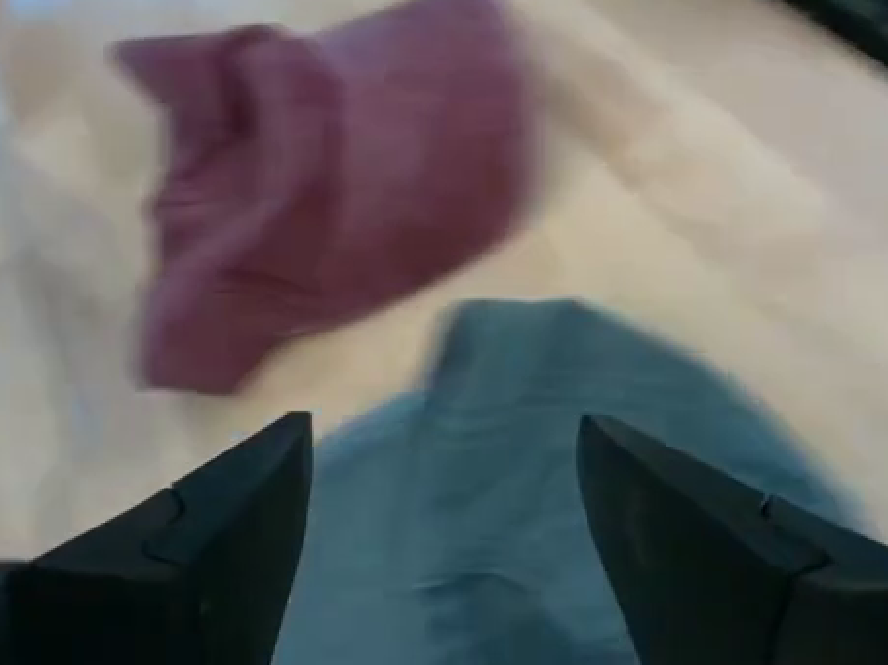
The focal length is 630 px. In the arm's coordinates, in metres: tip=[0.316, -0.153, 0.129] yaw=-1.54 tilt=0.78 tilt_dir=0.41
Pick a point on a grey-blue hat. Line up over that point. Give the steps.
Grey-blue hat: at (541, 467)
Spot straight below the gripper: (547, 511)
Offset right in the image ≈ -0.001 m
Offset up in the image ≈ 0.016 m
Image right, in the arm's axes = (cos(yaw), sin(yaw)) = (cos(-1.54), sin(-1.54)) = (0.031, -1.000)
Image up, in the arm's axes = (-sin(yaw), cos(yaw)) = (1.000, 0.031)
Move = offset right × image right + offset up × image up = -0.001 × (0.031, -1.000) + 0.016 × (1.000, 0.031) = (0.016, 0.001) m
New position = tip + move = (0.316, -0.153) + (0.016, 0.001) = (0.332, -0.152) m
Distance to move = √(0.016² + 0.001²) = 0.016 m
Lined up to begin with (within 0.02 m)? 0.016 < 0.02, so yes
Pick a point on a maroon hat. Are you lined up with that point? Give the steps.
Maroon hat: at (326, 194)
Spot straight below the gripper: (547, 511)
Offset right in the image ≈ -0.067 m
Offset up in the image ≈ 0.118 m
Image right, in the arm's axes = (cos(yaw), sin(yaw)) = (cos(-1.54), sin(-1.54)) = (0.031, -1.000)
Image up, in the arm's axes = (-sin(yaw), cos(yaw)) = (1.000, 0.031)
Move = offset right × image right + offset up × image up = -0.067 × (0.031, -1.000) + 0.118 × (1.000, 0.031) = (0.116, 0.071) m
New position = tip + move = (0.316, -0.153) + (0.116, 0.071) = (0.432, -0.082) m
Distance to move = √(0.116² + 0.071²) = 0.136 m
Lined up (within 0.02 m)? 0.136 ≥ 0.02, so no
